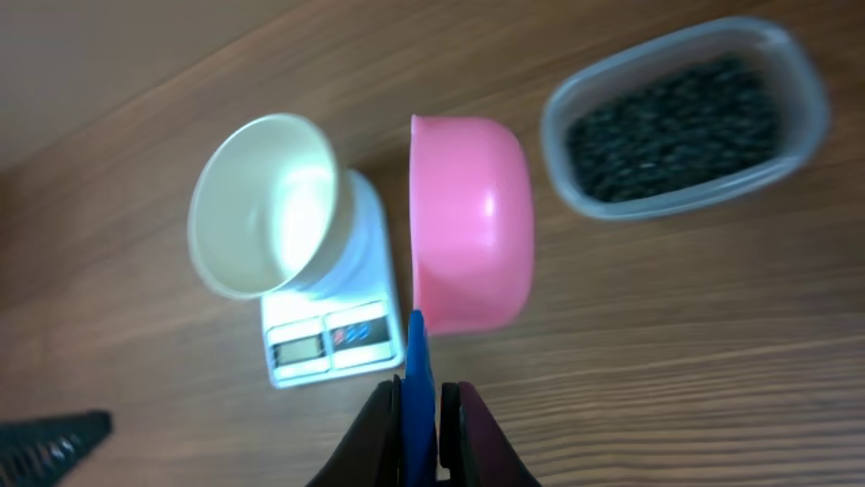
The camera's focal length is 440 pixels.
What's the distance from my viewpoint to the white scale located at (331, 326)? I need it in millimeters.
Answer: around 428 millimeters
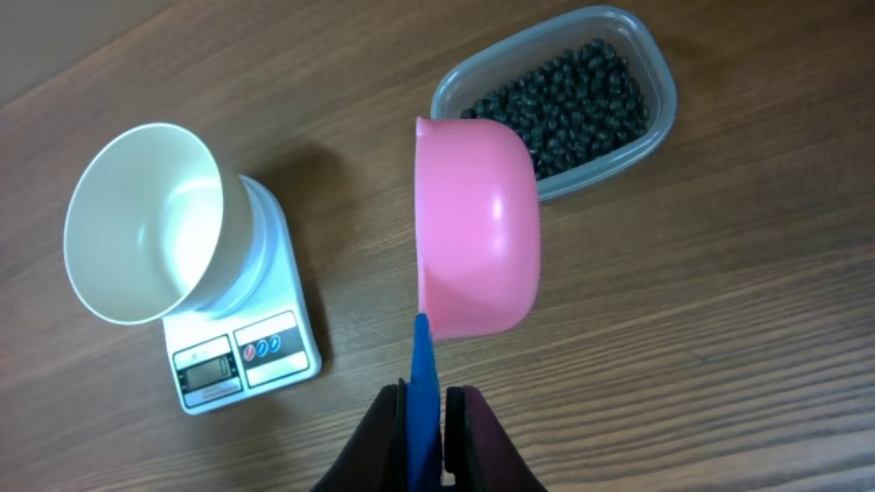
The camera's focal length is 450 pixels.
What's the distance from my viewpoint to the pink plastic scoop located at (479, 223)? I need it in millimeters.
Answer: around 112 millimeters
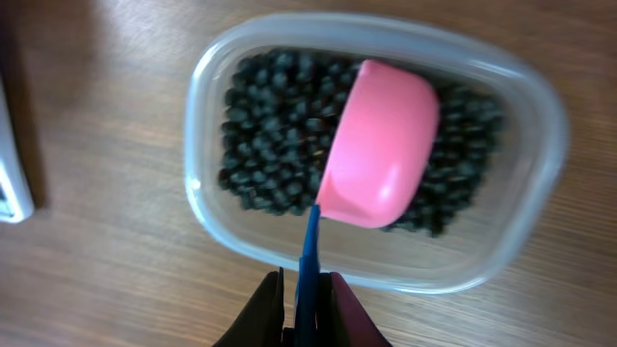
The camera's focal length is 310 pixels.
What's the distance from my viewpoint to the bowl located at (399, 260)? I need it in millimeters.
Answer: around 237 millimeters
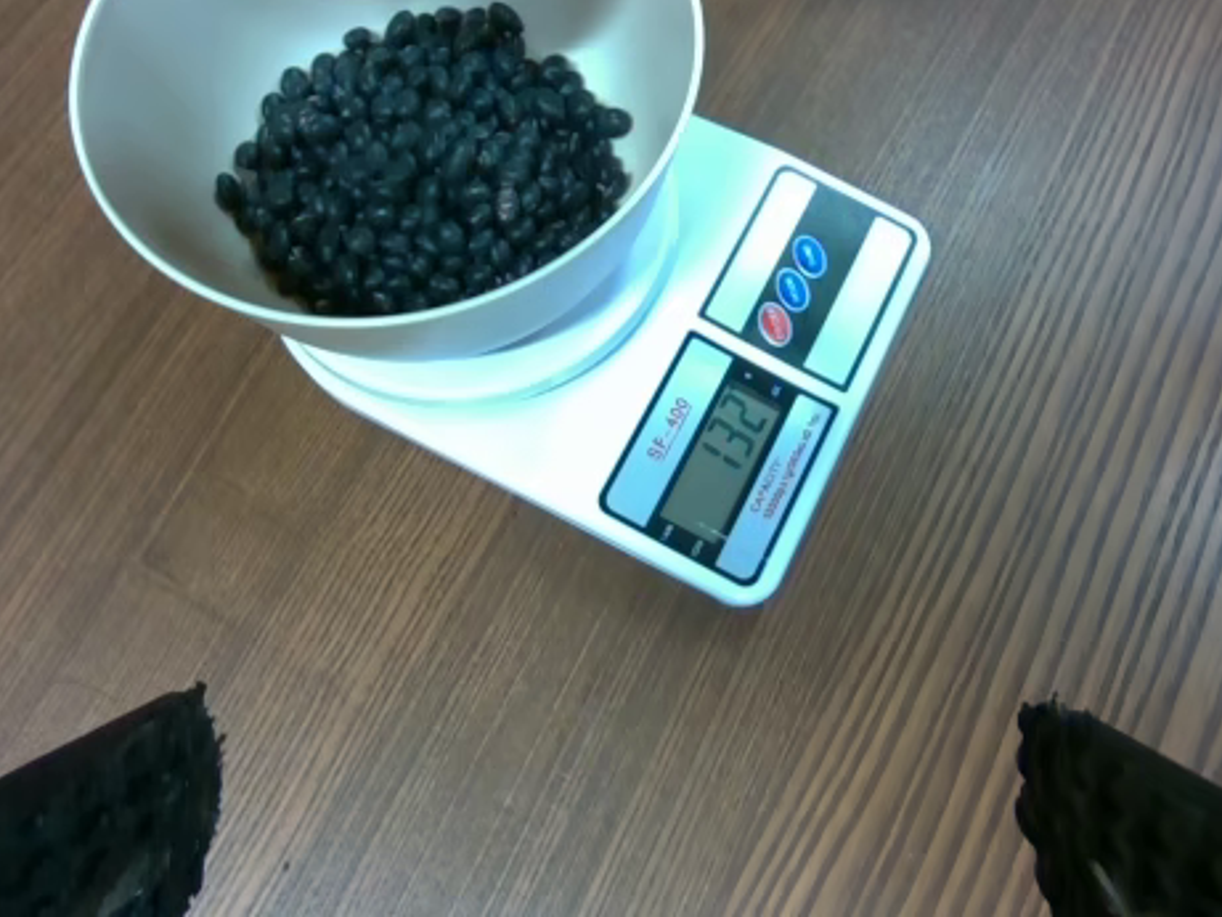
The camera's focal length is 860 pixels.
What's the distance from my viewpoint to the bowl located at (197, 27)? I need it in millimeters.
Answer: around 258 millimeters
